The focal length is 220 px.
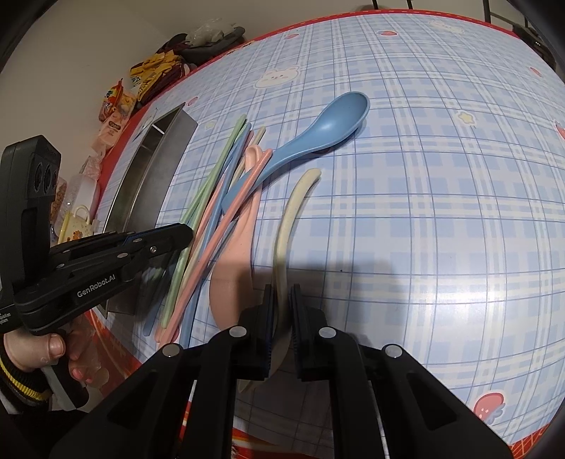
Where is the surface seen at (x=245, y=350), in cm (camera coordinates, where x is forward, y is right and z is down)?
(7.3, -1.3, 4.3)

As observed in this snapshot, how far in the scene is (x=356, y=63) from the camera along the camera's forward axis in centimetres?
17.9

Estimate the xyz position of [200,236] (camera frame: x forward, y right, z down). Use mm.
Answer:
(181, -70, 2)

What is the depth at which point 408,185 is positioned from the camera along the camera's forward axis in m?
0.12

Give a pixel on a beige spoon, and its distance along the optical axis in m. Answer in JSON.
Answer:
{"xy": [290, 219], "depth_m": 0.143}

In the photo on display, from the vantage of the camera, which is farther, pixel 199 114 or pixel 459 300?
pixel 199 114

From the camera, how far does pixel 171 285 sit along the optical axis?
17.0 centimetres

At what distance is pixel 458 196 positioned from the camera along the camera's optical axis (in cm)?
10.2

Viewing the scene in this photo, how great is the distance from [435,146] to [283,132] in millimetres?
131

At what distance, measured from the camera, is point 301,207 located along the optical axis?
0.15 m

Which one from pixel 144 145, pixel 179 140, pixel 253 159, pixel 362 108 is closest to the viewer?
pixel 362 108

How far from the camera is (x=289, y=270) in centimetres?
13.8

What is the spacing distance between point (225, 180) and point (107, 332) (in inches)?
11.65

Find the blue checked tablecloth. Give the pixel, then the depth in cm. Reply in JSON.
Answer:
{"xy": [423, 176], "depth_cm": 11.6}

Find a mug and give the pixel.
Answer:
[76, 226]

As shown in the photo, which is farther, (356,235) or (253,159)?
(253,159)

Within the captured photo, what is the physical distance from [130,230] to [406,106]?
0.961 ft

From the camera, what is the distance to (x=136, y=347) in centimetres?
18.5

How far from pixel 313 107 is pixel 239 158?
0.09m

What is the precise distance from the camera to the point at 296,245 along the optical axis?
142 millimetres
